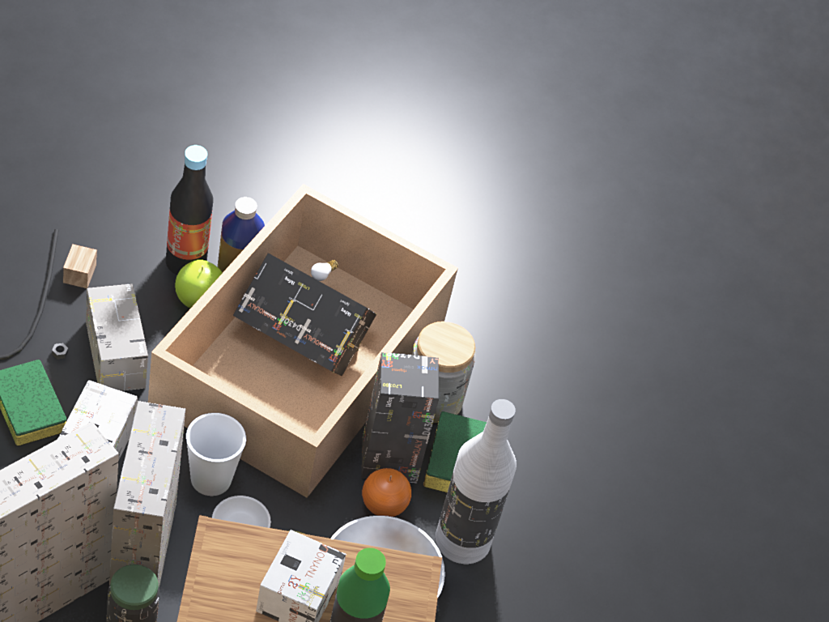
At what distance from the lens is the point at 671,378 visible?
2.959 meters

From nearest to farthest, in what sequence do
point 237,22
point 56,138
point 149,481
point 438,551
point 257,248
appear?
point 149,481, point 438,551, point 257,248, point 56,138, point 237,22

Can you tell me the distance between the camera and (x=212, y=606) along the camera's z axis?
6.987 ft

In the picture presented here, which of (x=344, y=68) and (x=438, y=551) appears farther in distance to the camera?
(x=344, y=68)

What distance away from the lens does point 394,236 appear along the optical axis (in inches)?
113.85

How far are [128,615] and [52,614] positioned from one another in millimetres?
146

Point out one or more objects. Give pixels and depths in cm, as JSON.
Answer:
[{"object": "box", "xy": [116, 337], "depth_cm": 276.4}]

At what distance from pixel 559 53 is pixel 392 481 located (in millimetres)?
961

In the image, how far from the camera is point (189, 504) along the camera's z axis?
8.870ft

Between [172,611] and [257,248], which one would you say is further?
[257,248]

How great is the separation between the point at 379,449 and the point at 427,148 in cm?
64.0

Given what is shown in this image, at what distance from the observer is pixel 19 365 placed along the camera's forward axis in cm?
276.8

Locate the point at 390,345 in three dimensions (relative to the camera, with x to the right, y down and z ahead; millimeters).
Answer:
(-33, 47, 2767)

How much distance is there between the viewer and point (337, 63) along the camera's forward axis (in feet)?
10.709

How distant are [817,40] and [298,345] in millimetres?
1188

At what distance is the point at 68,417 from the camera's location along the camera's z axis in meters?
2.762

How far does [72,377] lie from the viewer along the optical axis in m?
2.804

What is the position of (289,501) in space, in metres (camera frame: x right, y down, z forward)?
(-0.168, 0.256, 2.729)
